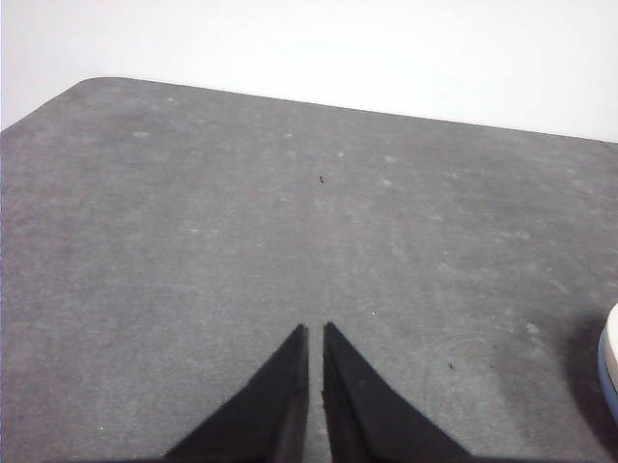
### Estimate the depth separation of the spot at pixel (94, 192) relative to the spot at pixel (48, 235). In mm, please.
61

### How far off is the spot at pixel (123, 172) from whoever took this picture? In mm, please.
434

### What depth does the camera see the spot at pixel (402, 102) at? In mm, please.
729

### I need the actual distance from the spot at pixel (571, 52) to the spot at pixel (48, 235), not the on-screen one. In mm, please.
762

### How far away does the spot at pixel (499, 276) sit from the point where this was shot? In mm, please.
374

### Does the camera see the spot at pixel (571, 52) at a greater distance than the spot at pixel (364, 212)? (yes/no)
yes

